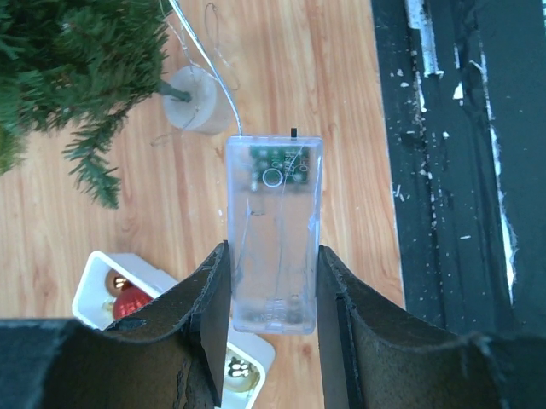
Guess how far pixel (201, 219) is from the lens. 48.3 cm.
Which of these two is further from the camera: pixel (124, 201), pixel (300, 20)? Pixel (124, 201).
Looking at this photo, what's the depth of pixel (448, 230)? 37.3 cm.
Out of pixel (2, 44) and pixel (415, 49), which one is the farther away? Pixel (415, 49).
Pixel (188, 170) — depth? 49.0 cm.
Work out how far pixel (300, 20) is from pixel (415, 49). 13.6 cm.
